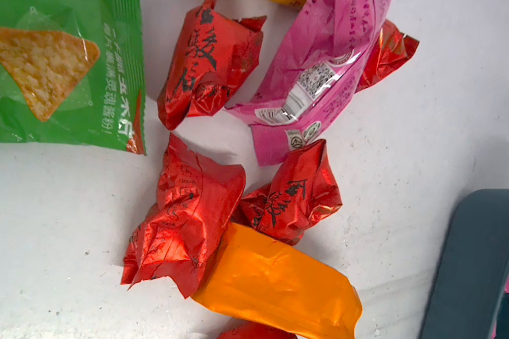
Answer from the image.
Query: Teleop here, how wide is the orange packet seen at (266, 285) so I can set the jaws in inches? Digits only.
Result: 1.9
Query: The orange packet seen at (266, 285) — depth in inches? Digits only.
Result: 8.4
